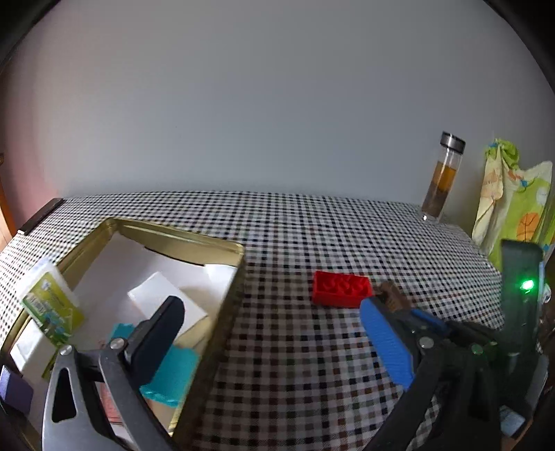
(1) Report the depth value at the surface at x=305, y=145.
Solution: 0.374 m
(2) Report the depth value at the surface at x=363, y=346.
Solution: 0.170 m
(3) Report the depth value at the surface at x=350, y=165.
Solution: 0.398 m
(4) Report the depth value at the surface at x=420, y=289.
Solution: 0.231 m
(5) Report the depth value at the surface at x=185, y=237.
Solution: 0.211 m
